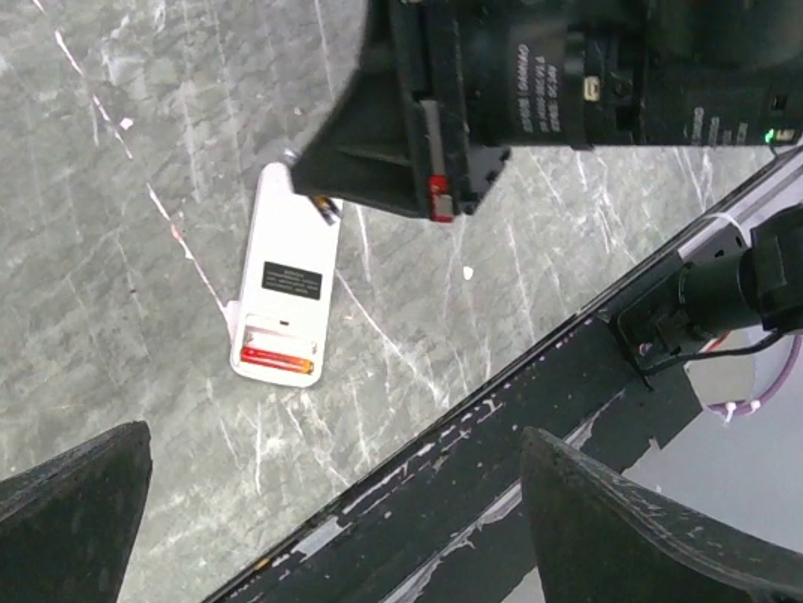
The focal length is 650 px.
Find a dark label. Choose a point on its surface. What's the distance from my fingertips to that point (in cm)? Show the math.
Where the fingertips would meet: pixel (332, 439), depth ≈ 14.9 cm
Dark label: pixel (287, 280), depth ≈ 38.5 cm
Forward = object depth - fingertip depth = 38.5 - 14.9 = 23.6 cm
Right of the fingertips ≈ -3.6 cm
Down from the fingertips ≈ -6.7 cm
Total distance = √(forward² + right² + down²) = √(23.6² + (-3.6)² + (-6.7)²) = 24.8 cm
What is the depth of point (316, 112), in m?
0.432
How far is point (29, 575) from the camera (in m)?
0.096
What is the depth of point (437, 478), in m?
0.428
